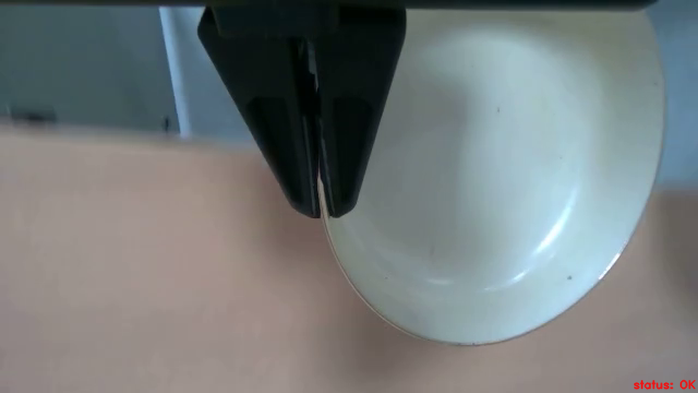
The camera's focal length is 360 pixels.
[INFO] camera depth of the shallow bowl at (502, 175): 16.2 centimetres
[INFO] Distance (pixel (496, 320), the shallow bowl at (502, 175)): 6.4 centimetres
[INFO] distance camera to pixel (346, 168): 10.0 centimetres
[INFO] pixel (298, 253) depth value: 18.4 centimetres
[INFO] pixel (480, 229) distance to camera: 16.3 centimetres
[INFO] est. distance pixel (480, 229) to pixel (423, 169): 3.9 centimetres
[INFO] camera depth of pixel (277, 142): 8.9 centimetres
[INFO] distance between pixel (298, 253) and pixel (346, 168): 9.5 centimetres
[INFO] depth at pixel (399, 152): 15.1 centimetres
